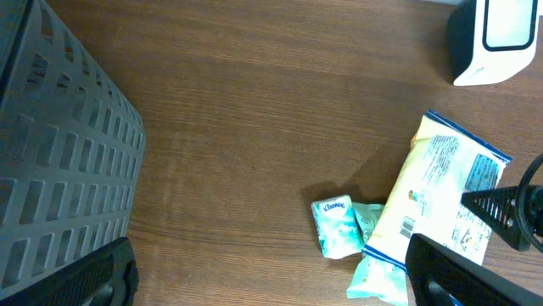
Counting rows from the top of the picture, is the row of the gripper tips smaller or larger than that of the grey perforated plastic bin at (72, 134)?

The row number is larger for the gripper tips.

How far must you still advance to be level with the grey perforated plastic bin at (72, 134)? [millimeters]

Estimated 121 mm.

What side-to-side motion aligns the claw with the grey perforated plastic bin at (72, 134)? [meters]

Maybe 0.152 m to the left.

